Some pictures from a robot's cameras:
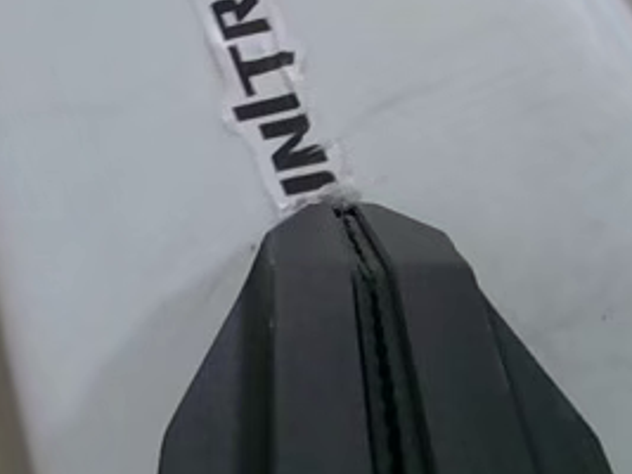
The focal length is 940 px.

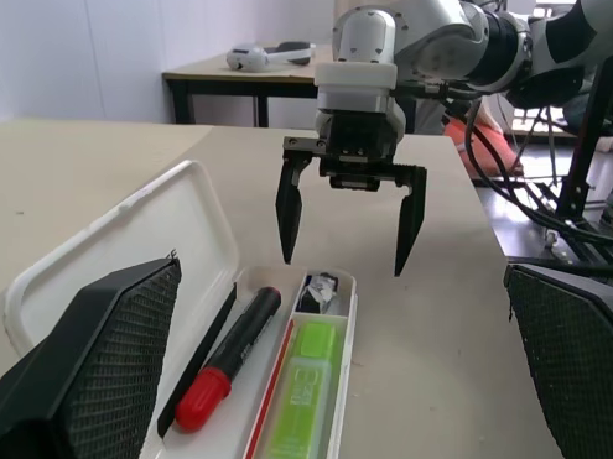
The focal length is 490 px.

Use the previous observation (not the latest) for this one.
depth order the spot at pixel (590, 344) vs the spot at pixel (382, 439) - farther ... the spot at pixel (590, 344)
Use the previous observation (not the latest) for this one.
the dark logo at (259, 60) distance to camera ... 11.4 cm
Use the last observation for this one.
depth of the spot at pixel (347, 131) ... 33.6 cm
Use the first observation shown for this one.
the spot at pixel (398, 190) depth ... 10.3 cm
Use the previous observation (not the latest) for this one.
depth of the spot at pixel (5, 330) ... 12.0 cm
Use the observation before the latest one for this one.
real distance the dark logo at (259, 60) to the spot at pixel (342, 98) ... 1.2 cm
